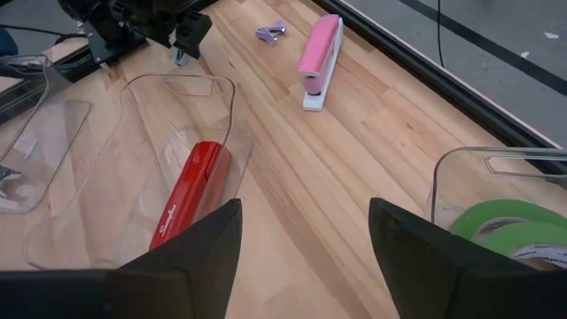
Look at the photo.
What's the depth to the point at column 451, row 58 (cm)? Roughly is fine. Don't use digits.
one hundred forty-five centimetres

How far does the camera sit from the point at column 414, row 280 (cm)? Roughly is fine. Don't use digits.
eight centimetres

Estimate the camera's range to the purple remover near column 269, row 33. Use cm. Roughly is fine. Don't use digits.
fifty-one centimetres

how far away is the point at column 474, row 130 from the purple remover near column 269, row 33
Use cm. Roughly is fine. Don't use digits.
thirty-six centimetres

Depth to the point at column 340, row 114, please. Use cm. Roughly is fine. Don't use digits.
forty-one centimetres

